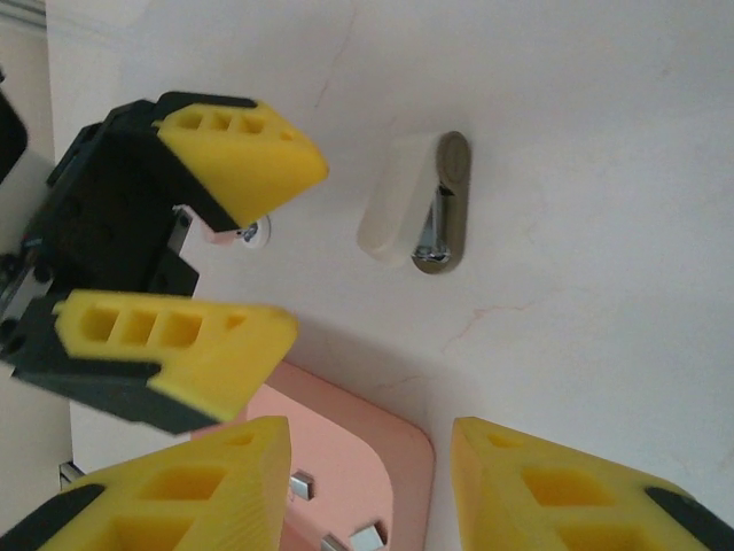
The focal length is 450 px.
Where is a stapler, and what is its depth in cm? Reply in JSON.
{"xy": [419, 212], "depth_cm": 19.0}
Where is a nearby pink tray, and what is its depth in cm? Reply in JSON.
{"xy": [344, 425], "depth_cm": 22.1}
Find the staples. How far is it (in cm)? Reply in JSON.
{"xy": [304, 484], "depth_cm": 28.9}
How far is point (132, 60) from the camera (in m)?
0.467
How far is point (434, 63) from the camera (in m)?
0.222
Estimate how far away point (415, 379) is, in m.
0.239
